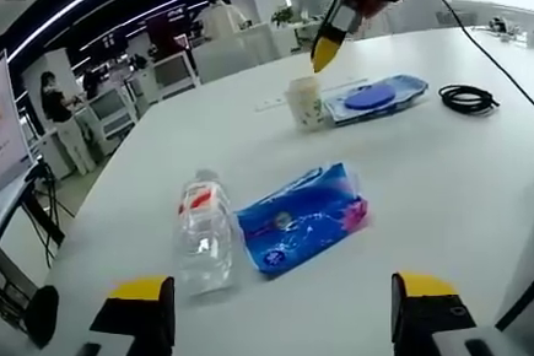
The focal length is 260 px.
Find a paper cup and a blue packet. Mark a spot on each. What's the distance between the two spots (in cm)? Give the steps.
Paper cup: pixel (303, 98), depth ≈ 41.2 cm
Blue packet: pixel (319, 209), depth ≈ 27.2 cm
Gap across the image ≈ 15.4 cm
Depth gap = 41.2 − 27.2 = 14.0 cm
Distance = √(gap across the image² + depth gap²) = √(15.4² + 14.0²) = 20.8 cm
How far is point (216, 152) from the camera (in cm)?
48.5
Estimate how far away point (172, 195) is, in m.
0.40
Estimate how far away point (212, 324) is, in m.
0.20
